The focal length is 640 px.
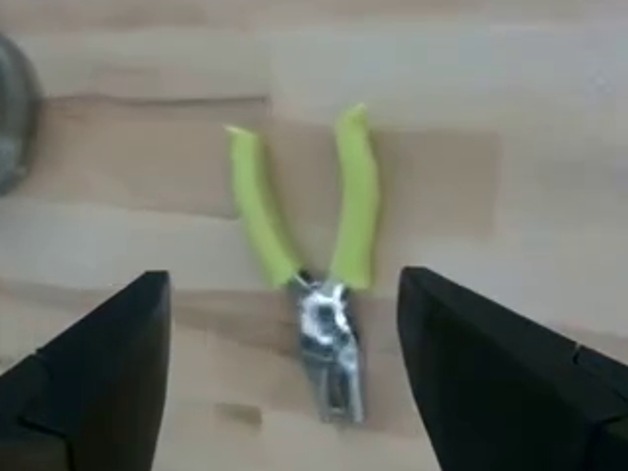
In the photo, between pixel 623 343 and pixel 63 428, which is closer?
pixel 63 428

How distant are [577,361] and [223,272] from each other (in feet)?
0.782

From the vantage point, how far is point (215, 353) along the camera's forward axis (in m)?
0.312

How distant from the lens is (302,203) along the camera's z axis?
0.290 meters

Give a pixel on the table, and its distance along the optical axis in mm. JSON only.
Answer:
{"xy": [593, 22], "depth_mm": 252}

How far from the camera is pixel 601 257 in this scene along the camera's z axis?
0.263m

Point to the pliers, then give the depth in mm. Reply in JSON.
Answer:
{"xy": [325, 318], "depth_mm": 290}

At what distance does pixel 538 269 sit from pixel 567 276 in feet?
0.036

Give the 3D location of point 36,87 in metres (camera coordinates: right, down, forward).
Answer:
(-0.145, -0.077, 0.318)

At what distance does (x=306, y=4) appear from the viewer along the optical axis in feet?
0.913

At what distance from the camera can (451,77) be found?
268mm

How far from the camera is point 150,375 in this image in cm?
8.4

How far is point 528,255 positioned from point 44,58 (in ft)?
0.818

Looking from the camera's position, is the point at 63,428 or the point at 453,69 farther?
the point at 453,69

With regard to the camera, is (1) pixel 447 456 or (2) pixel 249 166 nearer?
(1) pixel 447 456

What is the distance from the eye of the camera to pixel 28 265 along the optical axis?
1.084ft

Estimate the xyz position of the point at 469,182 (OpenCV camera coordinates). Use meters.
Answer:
(0.062, -0.022, 0.271)

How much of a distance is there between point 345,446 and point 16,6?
0.273 meters

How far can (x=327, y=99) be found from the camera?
0.282 meters
